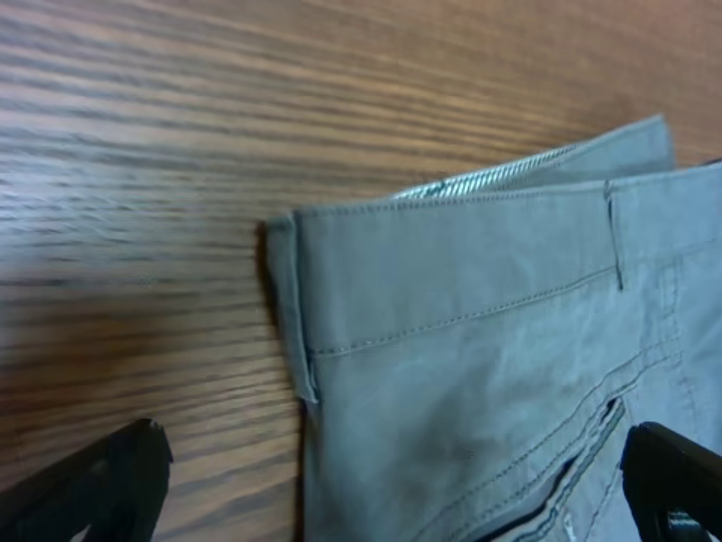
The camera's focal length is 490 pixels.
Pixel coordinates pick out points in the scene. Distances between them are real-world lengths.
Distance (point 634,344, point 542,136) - 9.8 centimetres
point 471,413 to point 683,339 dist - 13.6 centimetres
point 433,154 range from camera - 17.5 centimetres
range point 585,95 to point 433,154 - 10.0 centimetres
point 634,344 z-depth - 20.1 centimetres
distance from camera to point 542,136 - 20.4 centimetres
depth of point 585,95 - 22.1 centimetres
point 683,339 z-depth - 21.7 centimetres
